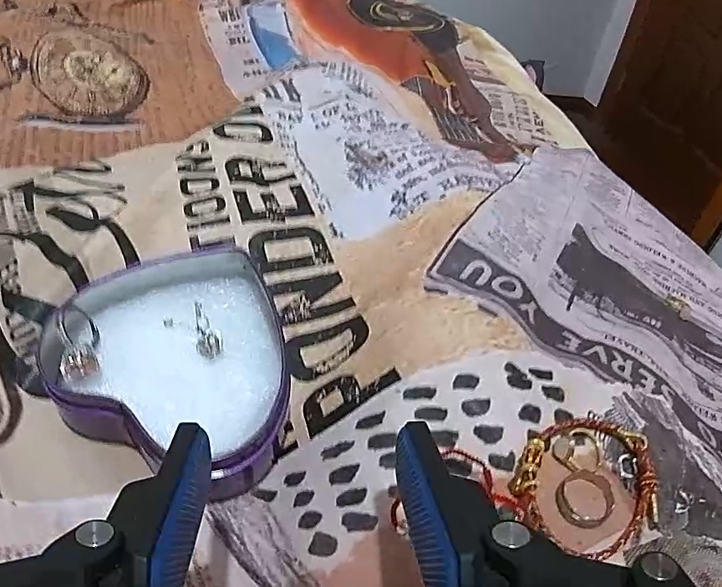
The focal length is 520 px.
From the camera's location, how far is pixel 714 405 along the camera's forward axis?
0.215m

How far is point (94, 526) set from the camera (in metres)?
0.072

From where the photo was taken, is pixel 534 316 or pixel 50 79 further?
pixel 50 79

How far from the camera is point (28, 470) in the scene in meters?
0.160

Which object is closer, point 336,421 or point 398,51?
point 336,421

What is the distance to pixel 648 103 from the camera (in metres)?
1.771

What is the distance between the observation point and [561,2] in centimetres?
165.8

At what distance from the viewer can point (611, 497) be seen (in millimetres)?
157

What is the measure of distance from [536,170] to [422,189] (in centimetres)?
13.2

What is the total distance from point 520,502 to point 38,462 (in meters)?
0.179

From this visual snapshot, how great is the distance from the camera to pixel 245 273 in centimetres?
21.1

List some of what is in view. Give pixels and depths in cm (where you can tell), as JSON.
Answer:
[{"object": "purple heart-shaped box", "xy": [170, 380], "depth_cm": 17.9}, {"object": "printed bedspread", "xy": [554, 304], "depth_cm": 24.6}, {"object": "silver ring", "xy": [74, 345]}, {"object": "small earring", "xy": [207, 342], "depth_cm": 19.4}]

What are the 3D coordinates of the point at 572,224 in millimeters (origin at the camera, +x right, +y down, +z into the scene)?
(141, -46, 319)

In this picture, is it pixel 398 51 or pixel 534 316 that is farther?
pixel 398 51

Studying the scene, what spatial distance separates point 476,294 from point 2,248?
234 mm

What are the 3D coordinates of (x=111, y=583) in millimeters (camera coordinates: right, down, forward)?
(-38, 46, 64)

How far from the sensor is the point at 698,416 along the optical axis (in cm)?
20.7

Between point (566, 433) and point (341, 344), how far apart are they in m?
0.103
